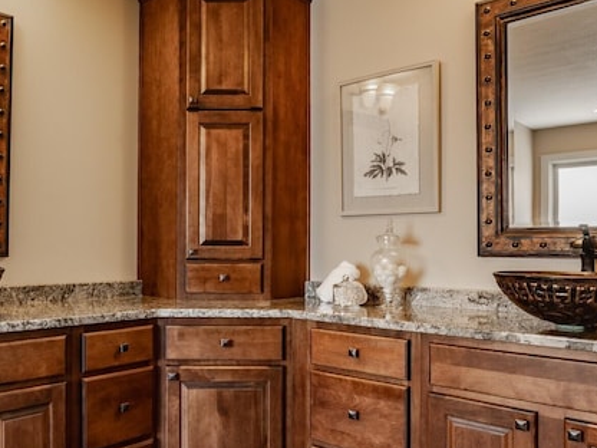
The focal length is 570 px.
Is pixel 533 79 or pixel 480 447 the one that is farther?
pixel 533 79

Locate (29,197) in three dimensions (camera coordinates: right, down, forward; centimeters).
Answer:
(-121, -12, 247)

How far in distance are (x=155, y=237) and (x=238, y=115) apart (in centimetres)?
73

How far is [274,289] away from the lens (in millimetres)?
2695

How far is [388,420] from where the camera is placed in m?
2.02

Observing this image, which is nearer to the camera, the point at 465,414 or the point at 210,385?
the point at 465,414

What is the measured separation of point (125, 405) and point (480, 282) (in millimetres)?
1515

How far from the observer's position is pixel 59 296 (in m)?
2.52

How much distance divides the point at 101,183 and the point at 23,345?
110cm

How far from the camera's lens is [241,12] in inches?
107

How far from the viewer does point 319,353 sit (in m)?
2.21

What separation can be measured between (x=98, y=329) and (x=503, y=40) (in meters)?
1.96

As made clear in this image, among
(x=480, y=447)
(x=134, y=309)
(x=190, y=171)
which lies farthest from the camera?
(x=190, y=171)

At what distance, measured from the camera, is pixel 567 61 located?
2269 mm

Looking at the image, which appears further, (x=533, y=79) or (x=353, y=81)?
(x=353, y=81)

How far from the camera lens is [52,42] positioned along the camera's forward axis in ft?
8.45

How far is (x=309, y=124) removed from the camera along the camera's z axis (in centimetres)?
296

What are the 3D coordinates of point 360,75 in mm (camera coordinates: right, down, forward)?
(297, -717, 2806)

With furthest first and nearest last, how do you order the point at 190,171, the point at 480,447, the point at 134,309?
the point at 190,171
the point at 134,309
the point at 480,447

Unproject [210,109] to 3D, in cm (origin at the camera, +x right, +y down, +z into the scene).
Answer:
(-42, -54, 268)

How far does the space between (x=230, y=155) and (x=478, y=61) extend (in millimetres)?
1144

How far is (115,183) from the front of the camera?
110 inches

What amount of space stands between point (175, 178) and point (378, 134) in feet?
3.22
